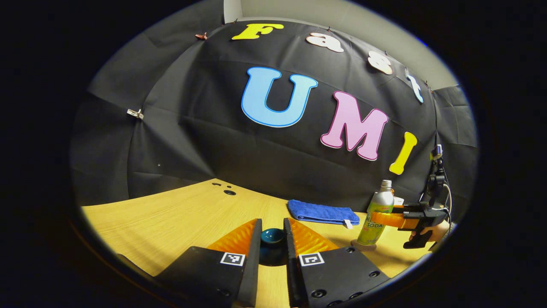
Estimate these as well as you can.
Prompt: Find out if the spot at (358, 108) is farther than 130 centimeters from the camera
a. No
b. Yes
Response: a

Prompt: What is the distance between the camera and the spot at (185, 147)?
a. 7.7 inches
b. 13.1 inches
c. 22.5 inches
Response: c

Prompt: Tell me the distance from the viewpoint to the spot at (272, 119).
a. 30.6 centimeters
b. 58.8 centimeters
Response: b

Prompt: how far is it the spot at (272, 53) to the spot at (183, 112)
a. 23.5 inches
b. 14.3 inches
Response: a

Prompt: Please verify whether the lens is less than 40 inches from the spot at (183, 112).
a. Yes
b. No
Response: a

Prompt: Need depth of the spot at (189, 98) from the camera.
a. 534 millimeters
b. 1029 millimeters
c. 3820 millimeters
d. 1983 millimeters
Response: a

